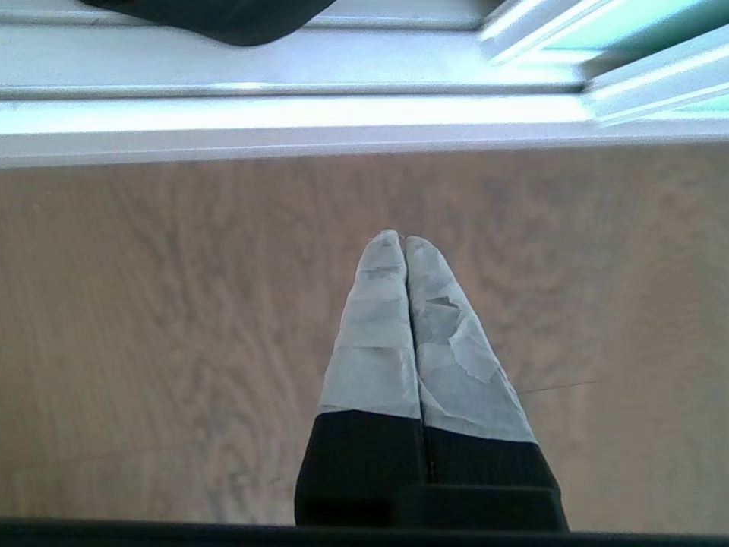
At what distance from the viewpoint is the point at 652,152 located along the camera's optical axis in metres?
0.454

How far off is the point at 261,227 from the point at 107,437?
0.196m

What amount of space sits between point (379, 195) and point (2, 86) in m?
0.250

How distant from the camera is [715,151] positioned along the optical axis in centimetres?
47.3

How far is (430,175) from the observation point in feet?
1.321

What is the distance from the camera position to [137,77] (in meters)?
0.277

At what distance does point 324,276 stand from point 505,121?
176 mm

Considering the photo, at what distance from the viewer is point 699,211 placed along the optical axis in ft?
1.566

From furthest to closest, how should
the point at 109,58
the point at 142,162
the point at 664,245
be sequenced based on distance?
the point at 664,245, the point at 142,162, the point at 109,58

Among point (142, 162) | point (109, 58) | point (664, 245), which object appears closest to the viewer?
point (109, 58)

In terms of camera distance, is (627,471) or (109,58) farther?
(627,471)

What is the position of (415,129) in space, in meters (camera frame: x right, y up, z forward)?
(0.036, 0.100, 0.342)

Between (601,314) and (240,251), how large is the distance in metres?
0.335

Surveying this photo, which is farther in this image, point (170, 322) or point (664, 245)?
point (664, 245)

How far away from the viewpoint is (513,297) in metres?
0.436

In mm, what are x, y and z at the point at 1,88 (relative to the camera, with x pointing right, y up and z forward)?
(-198, 101, 261)

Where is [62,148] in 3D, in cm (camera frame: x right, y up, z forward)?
(-19.3, 8.0, 30.8)

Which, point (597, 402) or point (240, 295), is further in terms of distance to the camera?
point (597, 402)

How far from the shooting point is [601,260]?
1.492 feet

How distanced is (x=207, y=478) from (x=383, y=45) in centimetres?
34.5

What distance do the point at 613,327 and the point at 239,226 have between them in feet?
1.171

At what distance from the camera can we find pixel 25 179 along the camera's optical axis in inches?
12.98

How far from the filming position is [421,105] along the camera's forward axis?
0.325 m
